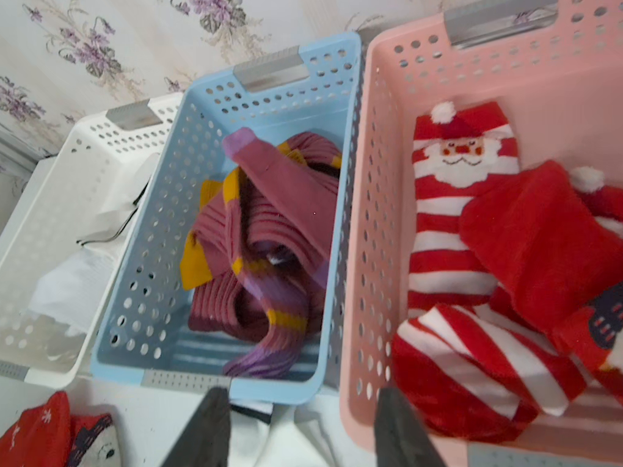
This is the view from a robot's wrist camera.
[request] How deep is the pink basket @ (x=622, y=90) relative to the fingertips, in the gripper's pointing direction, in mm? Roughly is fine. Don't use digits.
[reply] two hundred fifty-five millimetres
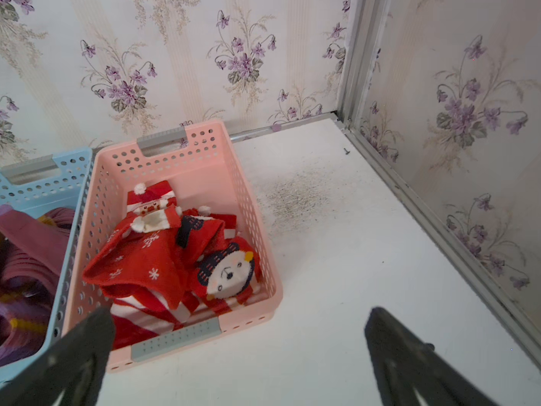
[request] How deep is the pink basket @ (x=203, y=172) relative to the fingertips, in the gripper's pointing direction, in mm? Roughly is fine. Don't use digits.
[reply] three hundred fifty-nine millimetres
